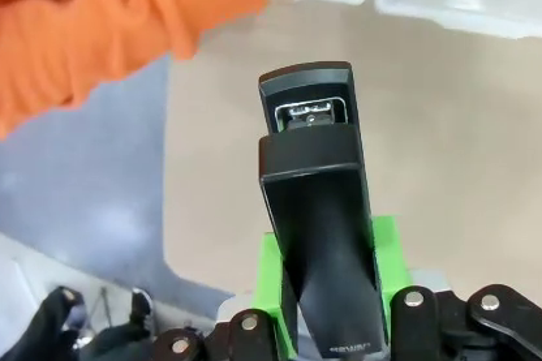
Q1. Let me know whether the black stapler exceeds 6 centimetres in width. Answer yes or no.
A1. no

